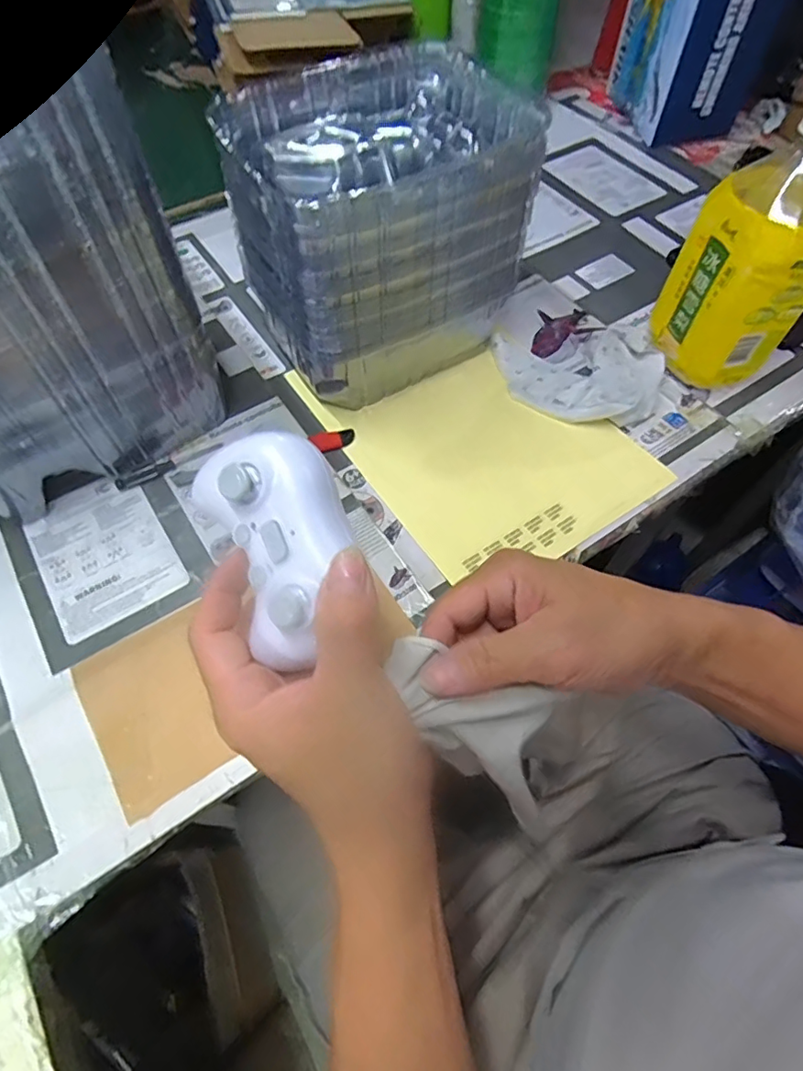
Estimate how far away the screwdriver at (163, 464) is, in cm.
45.4
